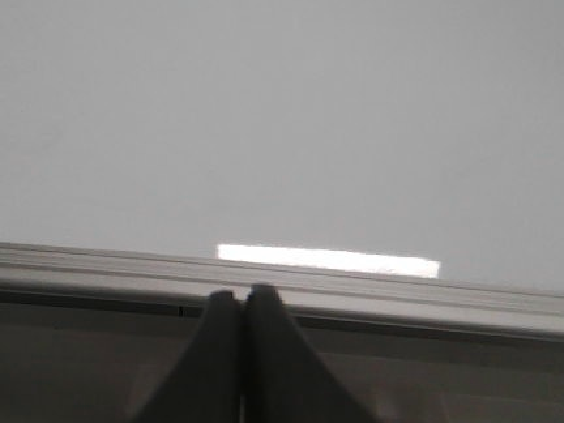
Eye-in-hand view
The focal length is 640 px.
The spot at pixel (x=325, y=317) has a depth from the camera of 29 centimetres.
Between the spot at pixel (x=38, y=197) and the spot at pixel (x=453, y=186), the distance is 19 centimetres.
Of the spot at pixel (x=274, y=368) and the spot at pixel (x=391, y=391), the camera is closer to the spot at pixel (x=274, y=368).
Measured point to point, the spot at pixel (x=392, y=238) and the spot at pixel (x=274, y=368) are 21 centimetres apart.
